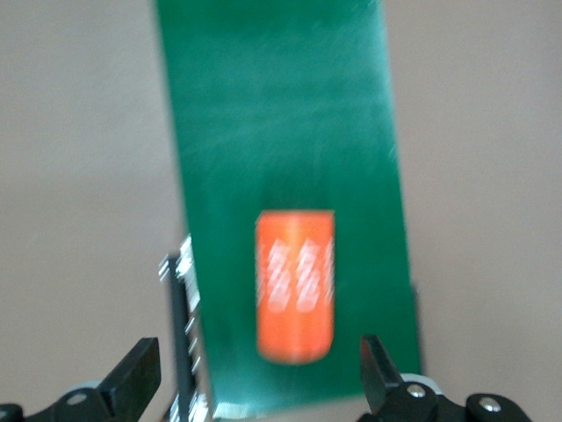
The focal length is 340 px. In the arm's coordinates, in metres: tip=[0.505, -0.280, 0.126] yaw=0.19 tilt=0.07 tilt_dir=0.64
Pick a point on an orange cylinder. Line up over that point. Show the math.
Orange cylinder: at (295, 286)
Spot straight below the gripper: (262, 313)
Error right in the picture ≈ 0.020 m
Error up in the picture ≈ 0.019 m
Picture right, in the arm's axes = (cos(yaw), sin(yaw)) = (cos(0.19), sin(0.19)) = (0.982, 0.189)
Picture up, in the arm's axes = (-sin(yaw), cos(yaw)) = (-0.189, 0.982)
Move = error right · picture right + error up · picture up = 0.020 · (0.982, 0.189) + 0.019 · (-0.189, 0.982) = (0.016, 0.022) m
New position = tip + move = (0.505, -0.280) + (0.016, 0.022) = (0.521, -0.258) m
Distance to move = √(0.016² + 0.022²) = 0.027 m
Lined up before moving (within 0.02 m)? 0.027 ≥ 0.02, so no
